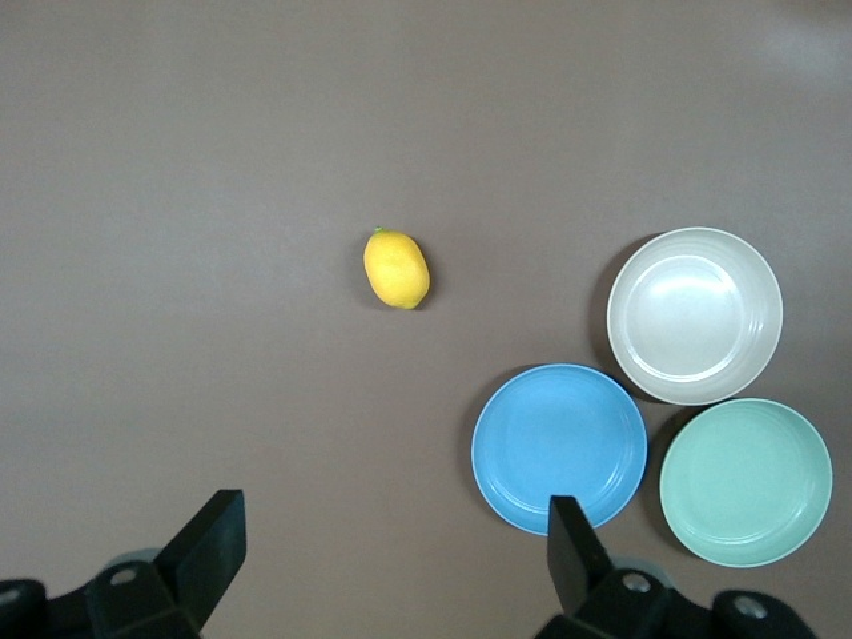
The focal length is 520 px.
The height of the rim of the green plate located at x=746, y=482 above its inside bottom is 1.5 centimeters.
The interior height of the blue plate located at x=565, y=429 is 1.6 centimeters.
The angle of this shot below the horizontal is 87 deg.
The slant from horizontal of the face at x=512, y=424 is 7 deg.
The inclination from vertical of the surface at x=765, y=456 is 87 deg.
